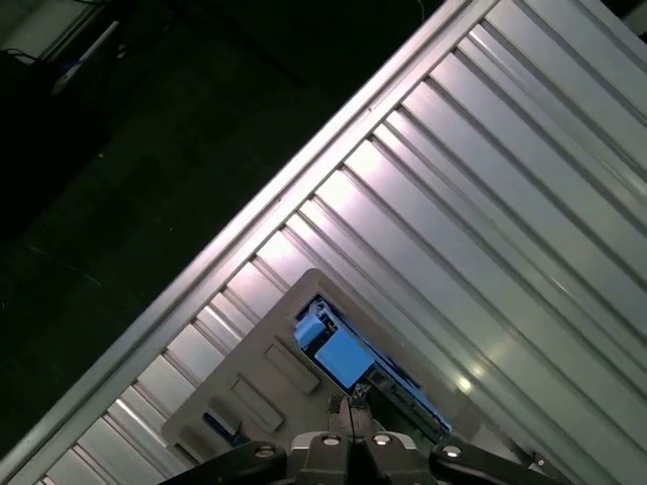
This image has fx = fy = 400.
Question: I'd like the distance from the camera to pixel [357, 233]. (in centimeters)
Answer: about 37.7 centimeters

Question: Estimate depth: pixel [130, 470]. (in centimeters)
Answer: about 36.4 centimeters

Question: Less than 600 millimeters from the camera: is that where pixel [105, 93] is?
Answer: no

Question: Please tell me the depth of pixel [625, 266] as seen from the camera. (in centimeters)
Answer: about 37.8 centimeters

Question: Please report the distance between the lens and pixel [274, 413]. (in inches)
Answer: about 13.9 inches

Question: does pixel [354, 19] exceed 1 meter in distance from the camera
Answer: yes

